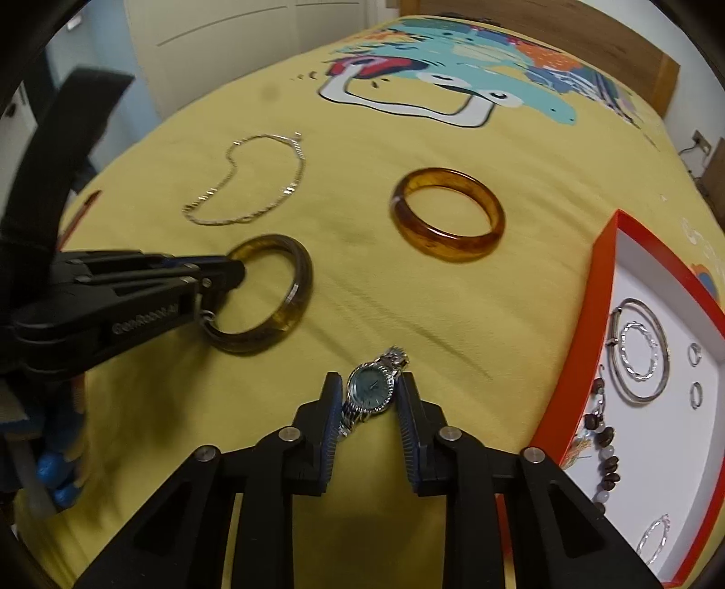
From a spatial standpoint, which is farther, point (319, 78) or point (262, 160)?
point (319, 78)

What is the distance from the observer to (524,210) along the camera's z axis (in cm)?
16.6

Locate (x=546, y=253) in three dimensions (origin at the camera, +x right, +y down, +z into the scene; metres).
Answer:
(0.113, -0.036, 0.150)

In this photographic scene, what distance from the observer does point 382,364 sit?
0.409 ft

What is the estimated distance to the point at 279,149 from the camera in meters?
0.219

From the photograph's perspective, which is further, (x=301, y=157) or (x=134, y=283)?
(x=301, y=157)

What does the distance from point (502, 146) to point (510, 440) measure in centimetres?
24.0

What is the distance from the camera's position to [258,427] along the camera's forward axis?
12.0cm

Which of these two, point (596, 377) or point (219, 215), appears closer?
point (596, 377)

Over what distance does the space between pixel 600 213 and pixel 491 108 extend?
18.9cm

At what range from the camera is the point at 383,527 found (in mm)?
94

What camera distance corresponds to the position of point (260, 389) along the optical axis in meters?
0.129

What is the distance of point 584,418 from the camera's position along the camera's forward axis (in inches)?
4.02

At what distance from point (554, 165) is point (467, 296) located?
0.182 meters

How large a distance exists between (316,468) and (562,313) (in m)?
0.147

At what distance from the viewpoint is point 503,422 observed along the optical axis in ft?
0.367

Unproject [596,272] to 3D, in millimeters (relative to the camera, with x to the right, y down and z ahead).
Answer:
(139, -23, 128)
